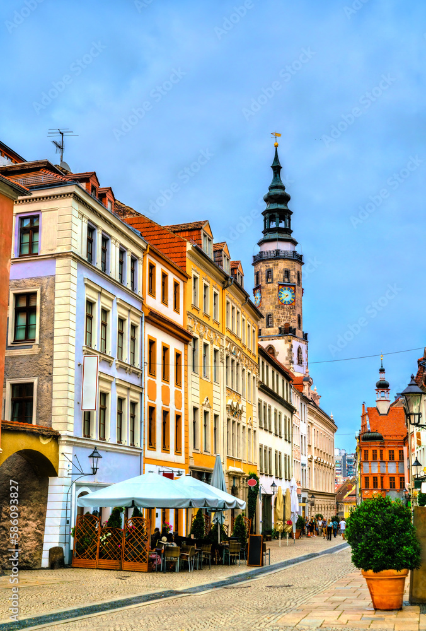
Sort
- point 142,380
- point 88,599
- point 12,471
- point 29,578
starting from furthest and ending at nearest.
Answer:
point 142,380, point 12,471, point 29,578, point 88,599

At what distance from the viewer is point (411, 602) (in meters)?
14.1

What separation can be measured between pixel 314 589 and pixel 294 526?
42.9m

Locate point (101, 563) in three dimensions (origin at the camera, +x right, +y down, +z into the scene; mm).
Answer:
(-3175, 7061, 22594)

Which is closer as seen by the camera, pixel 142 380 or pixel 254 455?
pixel 142 380

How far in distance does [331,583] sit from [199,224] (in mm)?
25254

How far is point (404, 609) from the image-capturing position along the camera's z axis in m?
13.4

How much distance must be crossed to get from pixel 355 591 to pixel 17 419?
12808 millimetres

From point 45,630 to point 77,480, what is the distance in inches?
553

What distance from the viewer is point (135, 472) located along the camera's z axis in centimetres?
3084

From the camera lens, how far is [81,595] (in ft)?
51.6

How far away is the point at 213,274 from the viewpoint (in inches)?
1702

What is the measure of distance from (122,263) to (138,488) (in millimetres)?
11758

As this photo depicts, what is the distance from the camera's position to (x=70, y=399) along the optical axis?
25484mm

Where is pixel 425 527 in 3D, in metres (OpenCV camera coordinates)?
(3.70, 3.70, 13.80)

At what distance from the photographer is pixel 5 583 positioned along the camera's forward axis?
18219 millimetres

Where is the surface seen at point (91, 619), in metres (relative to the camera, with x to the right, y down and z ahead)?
(-1.92, 4.80, 12.48)

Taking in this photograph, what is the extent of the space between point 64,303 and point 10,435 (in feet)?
18.4

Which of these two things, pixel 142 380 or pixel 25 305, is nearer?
pixel 25 305

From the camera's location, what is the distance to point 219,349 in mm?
43750

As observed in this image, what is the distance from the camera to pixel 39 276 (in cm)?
2662

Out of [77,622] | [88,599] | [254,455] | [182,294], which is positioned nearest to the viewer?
[77,622]

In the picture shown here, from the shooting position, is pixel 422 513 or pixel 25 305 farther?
pixel 25 305
